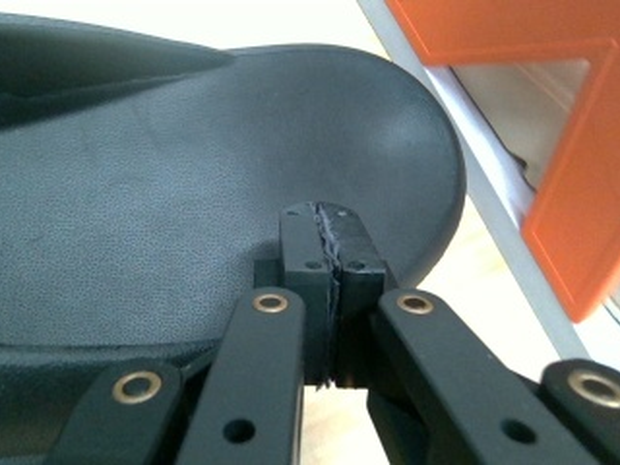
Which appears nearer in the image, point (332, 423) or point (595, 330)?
point (332, 423)

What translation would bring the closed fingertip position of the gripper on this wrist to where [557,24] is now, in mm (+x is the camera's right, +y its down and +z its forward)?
(68, -60, 10)

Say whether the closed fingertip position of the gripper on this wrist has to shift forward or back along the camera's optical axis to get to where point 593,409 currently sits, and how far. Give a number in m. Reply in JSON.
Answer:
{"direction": "back", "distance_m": 0.055}

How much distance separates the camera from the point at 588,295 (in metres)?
0.143

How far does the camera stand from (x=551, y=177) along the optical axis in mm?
139

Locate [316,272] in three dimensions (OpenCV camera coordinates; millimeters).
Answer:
(1, 8, 81)

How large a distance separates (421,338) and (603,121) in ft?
0.311

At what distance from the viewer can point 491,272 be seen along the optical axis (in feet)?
0.533

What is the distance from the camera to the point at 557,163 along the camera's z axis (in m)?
0.136

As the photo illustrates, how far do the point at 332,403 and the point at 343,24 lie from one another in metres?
0.149

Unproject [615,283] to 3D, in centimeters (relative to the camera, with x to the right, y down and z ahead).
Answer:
(9.4, 1.6, 13.8)

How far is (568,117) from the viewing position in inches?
5.02

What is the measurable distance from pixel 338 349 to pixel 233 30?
0.435 feet

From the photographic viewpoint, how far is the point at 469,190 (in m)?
0.168

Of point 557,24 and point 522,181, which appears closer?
point 557,24

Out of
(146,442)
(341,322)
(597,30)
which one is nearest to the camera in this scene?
(146,442)

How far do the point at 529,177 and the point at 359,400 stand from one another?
104mm

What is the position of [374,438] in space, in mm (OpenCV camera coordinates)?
(19, 63, 130)

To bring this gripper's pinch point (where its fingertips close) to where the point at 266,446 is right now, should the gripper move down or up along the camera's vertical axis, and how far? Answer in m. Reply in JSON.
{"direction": "down", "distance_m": 0.022}

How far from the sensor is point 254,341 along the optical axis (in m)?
0.064

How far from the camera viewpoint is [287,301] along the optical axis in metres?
0.075

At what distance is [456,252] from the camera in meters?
0.160

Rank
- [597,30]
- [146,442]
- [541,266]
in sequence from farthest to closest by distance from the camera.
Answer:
[541,266]
[597,30]
[146,442]

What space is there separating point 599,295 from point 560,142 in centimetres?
5.0

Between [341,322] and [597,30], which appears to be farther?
[597,30]

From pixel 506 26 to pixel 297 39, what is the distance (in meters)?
0.075

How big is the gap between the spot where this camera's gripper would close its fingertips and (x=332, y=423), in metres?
0.058
